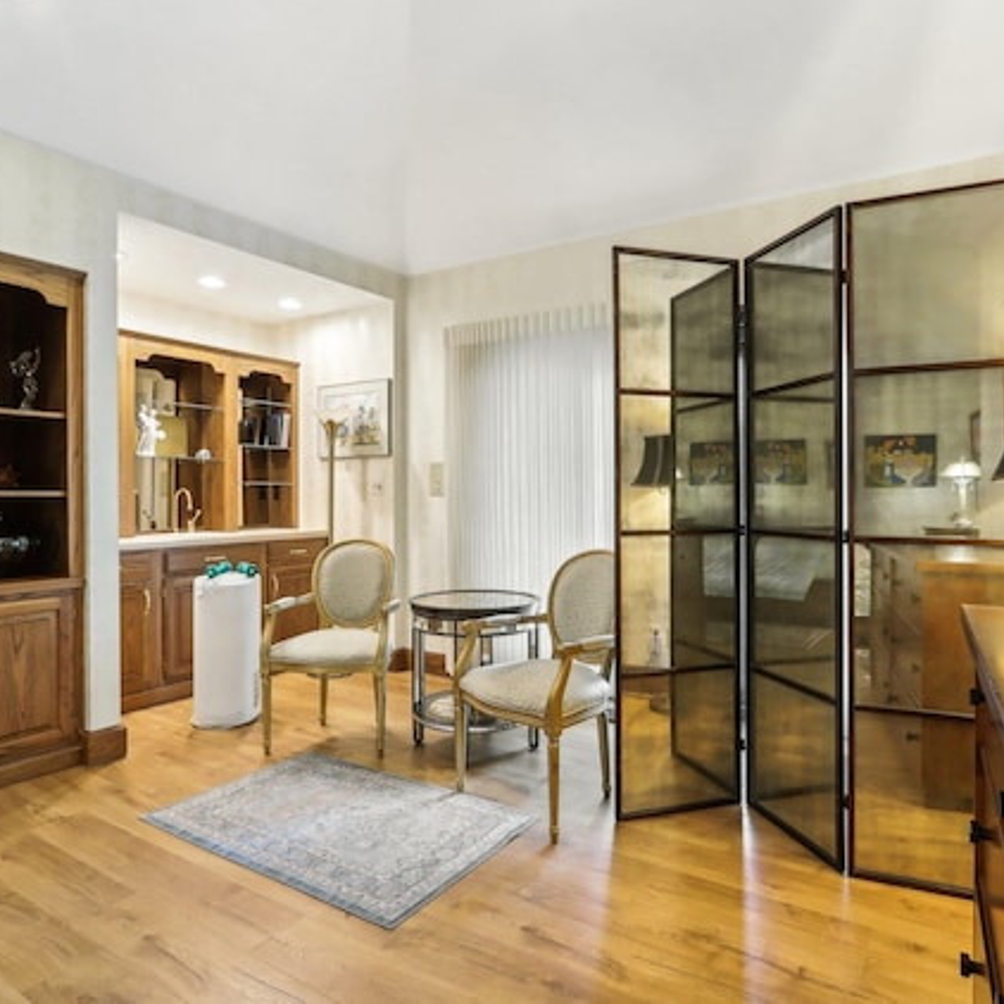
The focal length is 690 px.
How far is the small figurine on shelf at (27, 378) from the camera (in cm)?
320.1
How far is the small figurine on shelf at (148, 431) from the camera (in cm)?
455.9
